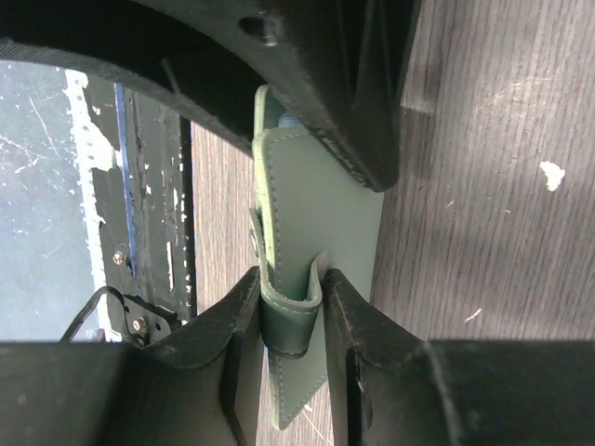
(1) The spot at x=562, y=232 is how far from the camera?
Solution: ~14.1 cm
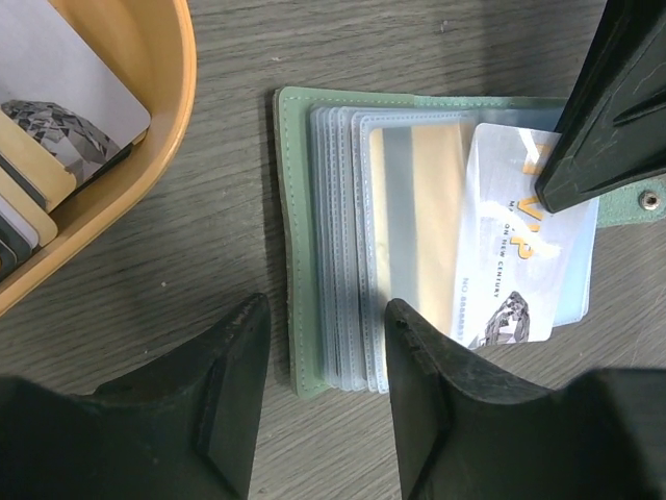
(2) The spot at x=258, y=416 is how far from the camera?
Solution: ~12.4 cm
